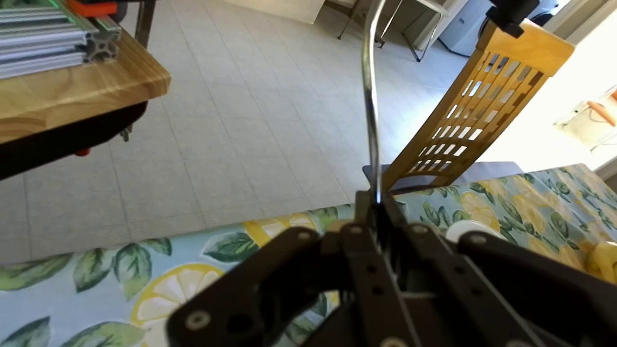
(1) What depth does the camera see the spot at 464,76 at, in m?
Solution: 0.799
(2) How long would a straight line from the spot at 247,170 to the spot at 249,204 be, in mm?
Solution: 164
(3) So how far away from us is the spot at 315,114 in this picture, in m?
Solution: 1.914
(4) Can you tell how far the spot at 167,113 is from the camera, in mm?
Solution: 1404
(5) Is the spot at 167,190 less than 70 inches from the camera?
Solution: Yes.
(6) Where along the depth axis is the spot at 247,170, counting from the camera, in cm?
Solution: 141.6
